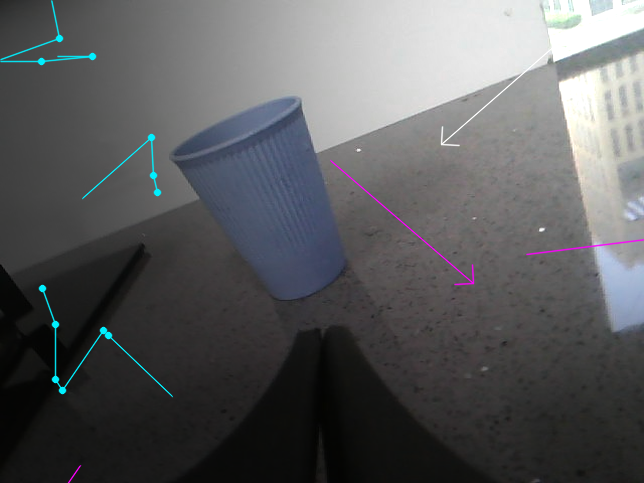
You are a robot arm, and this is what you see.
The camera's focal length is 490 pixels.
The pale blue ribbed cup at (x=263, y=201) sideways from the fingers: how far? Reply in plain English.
It's 3.2 centimetres left.
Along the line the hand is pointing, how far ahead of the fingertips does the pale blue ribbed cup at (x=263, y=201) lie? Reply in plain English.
It's 15.8 centimetres.
